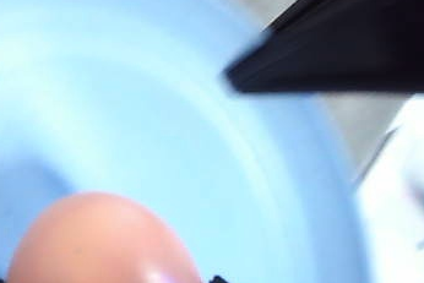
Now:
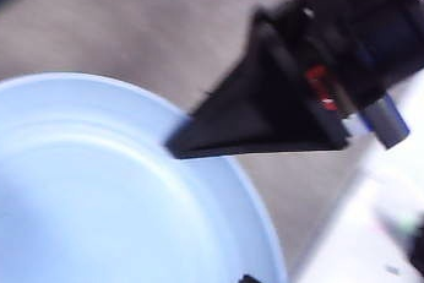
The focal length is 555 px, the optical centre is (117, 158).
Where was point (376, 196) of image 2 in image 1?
[406, 161]
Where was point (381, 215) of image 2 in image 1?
[411, 180]
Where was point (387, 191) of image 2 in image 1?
[419, 156]
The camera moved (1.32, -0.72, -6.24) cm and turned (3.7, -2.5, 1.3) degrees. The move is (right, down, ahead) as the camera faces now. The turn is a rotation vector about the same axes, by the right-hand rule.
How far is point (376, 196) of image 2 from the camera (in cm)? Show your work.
In image 1: (406, 161)
Lens distortion: small
Without the rotation = (406, 161) rotated by (-3.7, 2.5, -1.3) degrees = (439, 190)
Disparity in x = 439 - 376 = 63 px
Pixels from centre = 439 - 117 = 322 px
Depth = (focal length * move right - pixels from centre * move ahead) / disparity = (555 * 1.32 - 322 * (-6.24)) / 63 = (732.6 - (-2009.28)) / 63 = 2741.88 / 63 = 43.5 cm
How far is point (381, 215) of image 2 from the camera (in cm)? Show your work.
In image 1: (411, 180)
Lens distortion: small
Without the rotation = (411, 180) rotated by (-3.7, 2.5, -1.3) degrees = (445, 210)
Disparity in x = 445 - 381 = 64 px
Pixels from centre = 445 - 117 = 328 px
Depth = (focal length * move right - pixels from centre * move ahead) / disparity = (555 * 1.32 - 328 * (-6.24)) / 64 = (732.6 - (-2046.72)) / 64 = 2779.32 / 64 = 43.4 cm
